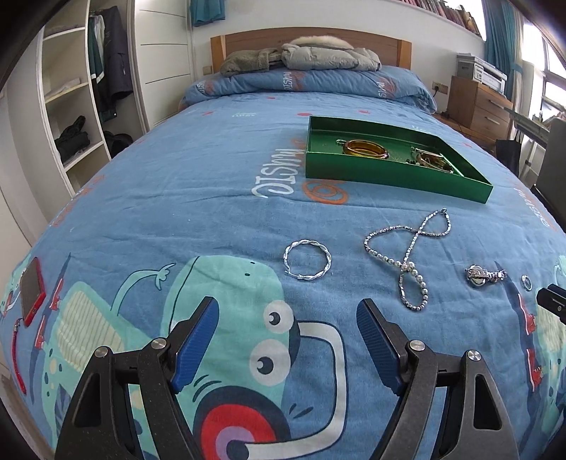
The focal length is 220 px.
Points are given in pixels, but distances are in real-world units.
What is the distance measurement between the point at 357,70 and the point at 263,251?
132.4 cm

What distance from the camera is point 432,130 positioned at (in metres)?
0.562

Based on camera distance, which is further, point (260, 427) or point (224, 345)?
point (224, 345)

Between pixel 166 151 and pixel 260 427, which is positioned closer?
pixel 260 427

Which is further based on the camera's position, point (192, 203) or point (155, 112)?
point (155, 112)

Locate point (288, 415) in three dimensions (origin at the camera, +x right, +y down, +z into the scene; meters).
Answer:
(0.001, 0.106, 0.102)

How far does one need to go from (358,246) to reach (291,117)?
1.546 ft

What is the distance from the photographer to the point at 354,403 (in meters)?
0.104

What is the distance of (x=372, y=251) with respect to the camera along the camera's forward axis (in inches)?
7.04

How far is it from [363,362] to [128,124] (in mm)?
1657

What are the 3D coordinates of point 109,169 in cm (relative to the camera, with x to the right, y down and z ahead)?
(-47.9, -19.3, 41.6)

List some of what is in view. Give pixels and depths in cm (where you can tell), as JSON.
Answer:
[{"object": "small silver ring", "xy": [527, 282]}, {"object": "green tray", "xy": [389, 173], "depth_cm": 24.3}, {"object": "silver bead necklace", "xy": [410, 248]}, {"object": "twisted silver bracelet", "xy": [308, 260]}, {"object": "amber bangle", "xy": [364, 148]}, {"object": "red phone", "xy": [32, 292]}]

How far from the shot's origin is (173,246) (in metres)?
0.195

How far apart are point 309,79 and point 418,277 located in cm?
122.8

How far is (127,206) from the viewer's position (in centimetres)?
25.7

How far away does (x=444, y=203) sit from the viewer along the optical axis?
227 millimetres

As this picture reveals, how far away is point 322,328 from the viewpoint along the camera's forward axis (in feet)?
0.460

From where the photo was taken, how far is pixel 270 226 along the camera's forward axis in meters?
0.208
